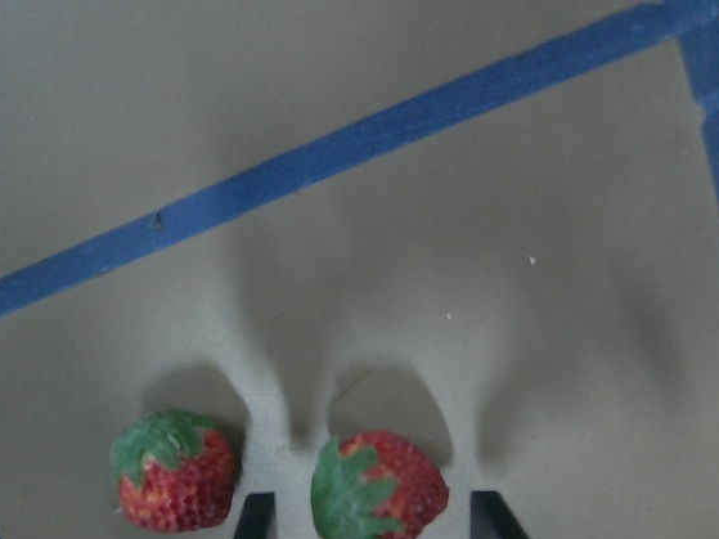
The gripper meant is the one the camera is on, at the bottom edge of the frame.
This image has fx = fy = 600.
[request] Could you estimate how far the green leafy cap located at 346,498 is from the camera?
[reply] 14.6 cm
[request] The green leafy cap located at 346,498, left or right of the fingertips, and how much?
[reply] left 0.7 cm
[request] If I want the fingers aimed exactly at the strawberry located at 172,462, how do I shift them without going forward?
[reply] left 5.1 cm; up 2.1 cm
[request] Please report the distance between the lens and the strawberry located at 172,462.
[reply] 14.9 cm
